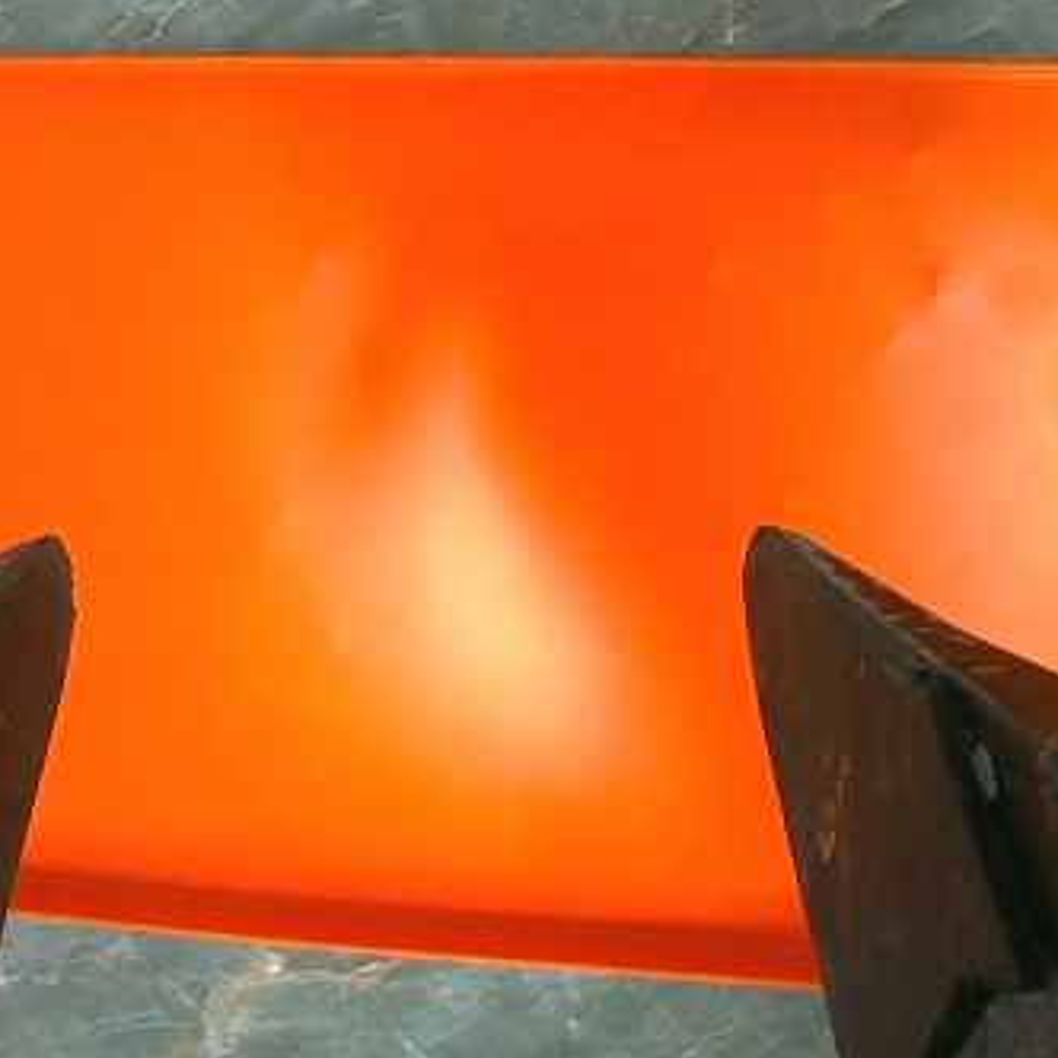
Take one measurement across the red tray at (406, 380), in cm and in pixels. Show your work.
Physical span ≈ 20.6 cm
Opposite edges: (482, 957), (493, 61)
Span in pixels = sqrt((493 - 482)^2 + (957 - 61)^2) = 896 px
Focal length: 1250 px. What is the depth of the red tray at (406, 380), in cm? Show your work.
Distance from the camera = focal length * physical span / span in pixels = 1250 * 20.6 / 896 = 28.7 cm
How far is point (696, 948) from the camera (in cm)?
29.0
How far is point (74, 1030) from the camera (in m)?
0.321
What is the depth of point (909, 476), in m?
0.268
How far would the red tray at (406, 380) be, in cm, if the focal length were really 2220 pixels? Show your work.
Distance from the camera = focal length * physical span / span in pixels = 2220 * 20.6 / 896 = 51.0 cm
